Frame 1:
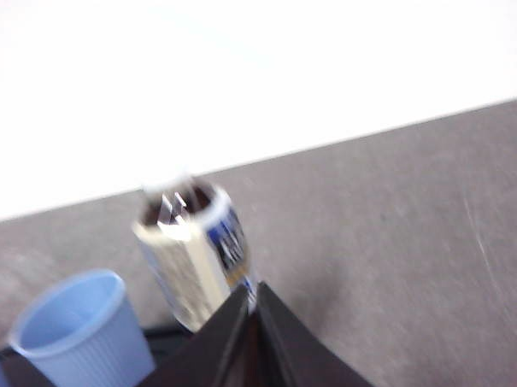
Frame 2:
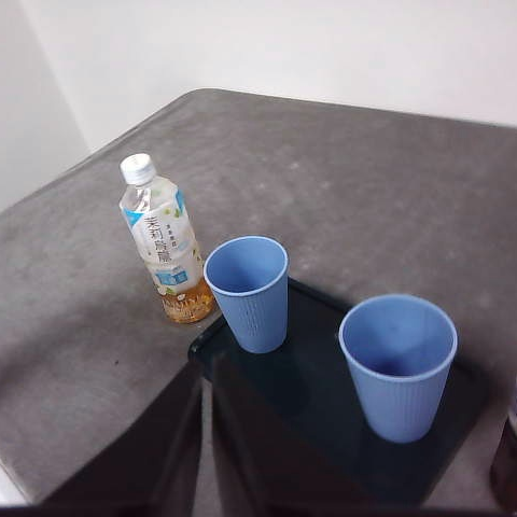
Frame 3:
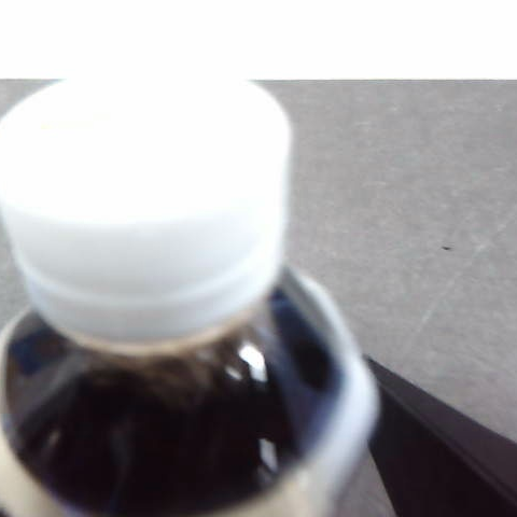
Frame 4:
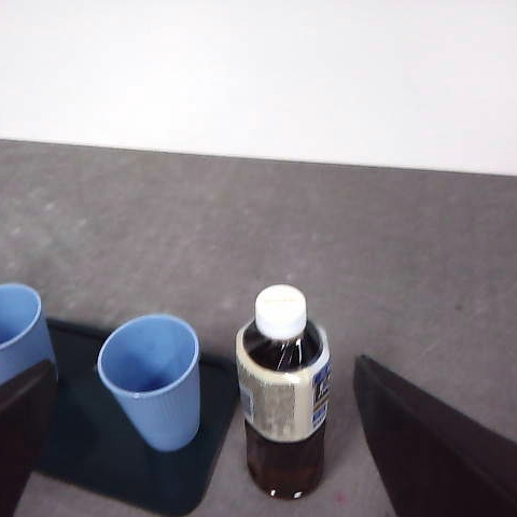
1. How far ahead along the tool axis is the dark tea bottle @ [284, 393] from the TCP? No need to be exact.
The dark tea bottle @ [284, 393] is 0.15 metres ahead.
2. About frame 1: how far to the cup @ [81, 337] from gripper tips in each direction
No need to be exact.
Approximately 0.11 metres left, 0.10 metres down and 0.10 metres forward.
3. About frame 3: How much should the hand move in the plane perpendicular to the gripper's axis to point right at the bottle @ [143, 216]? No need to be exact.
Go 0.02 metres left and 0.04 metres up.
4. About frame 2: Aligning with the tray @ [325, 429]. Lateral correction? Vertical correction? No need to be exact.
Shift 0.11 metres right and 0.23 metres down.
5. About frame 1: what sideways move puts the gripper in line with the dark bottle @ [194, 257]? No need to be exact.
It's 0.03 metres left.
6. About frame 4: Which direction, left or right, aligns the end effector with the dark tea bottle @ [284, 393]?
Right for the dark tea bottle @ [284, 393].
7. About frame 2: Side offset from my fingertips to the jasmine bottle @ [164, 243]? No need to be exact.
About 0.04 metres left.
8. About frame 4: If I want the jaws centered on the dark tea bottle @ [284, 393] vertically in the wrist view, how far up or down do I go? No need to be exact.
Looks like 0.12 metres down.
